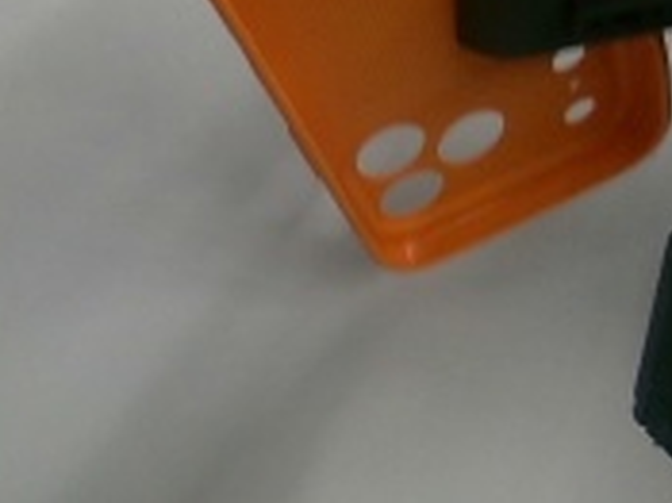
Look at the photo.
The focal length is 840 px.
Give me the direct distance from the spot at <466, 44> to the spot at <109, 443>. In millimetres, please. 120
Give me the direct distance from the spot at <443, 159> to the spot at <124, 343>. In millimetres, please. 92
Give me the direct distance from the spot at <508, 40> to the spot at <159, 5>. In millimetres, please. 158
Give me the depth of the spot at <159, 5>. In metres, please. 0.283
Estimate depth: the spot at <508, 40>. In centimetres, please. 16.3
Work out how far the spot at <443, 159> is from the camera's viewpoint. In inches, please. 8.2
